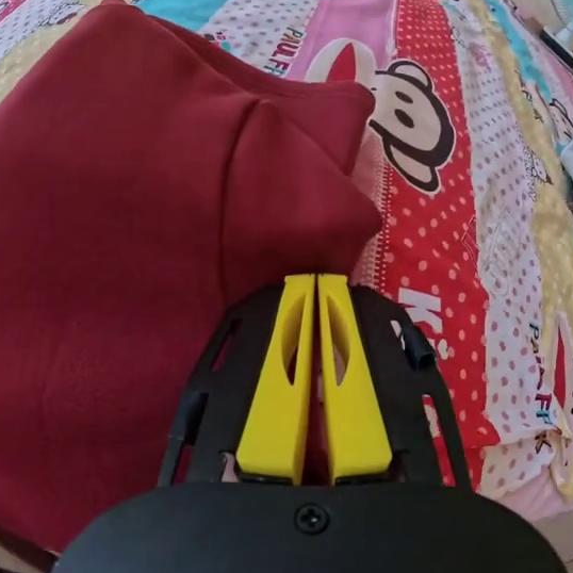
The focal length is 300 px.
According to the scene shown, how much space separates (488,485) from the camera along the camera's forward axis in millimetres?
190

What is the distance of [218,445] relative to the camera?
6.3cm

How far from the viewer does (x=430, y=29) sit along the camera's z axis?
358mm

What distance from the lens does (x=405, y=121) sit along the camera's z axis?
0.914ft

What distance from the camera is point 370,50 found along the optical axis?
12.09 inches

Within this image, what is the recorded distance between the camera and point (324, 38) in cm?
30.1

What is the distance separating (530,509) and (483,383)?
179 millimetres

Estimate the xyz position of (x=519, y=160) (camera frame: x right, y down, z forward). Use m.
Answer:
(0.324, -0.180, 0.316)

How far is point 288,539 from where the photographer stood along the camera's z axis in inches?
1.60

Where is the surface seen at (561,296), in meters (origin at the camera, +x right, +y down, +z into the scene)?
(0.355, 0.013, 0.281)

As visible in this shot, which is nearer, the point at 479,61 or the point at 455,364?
the point at 455,364

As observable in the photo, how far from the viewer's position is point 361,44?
30.8cm

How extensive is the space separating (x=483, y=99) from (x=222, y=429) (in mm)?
525

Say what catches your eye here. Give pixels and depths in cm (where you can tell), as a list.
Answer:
- red thermal shirt [77, 246]
- colourful cartoon quilt [439, 235]: 24.7 cm

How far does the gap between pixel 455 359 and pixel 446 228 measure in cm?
12.3

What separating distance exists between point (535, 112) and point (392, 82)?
360 mm

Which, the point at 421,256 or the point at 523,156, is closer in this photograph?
the point at 421,256
